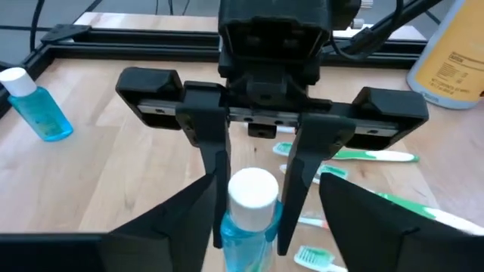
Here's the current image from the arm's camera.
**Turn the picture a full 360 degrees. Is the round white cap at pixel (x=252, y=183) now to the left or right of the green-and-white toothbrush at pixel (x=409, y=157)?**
left

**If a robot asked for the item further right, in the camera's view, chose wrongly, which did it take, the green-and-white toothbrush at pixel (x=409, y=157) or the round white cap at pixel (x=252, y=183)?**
the round white cap

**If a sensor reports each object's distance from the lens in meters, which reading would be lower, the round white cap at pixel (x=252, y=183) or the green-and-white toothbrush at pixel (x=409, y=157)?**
the round white cap

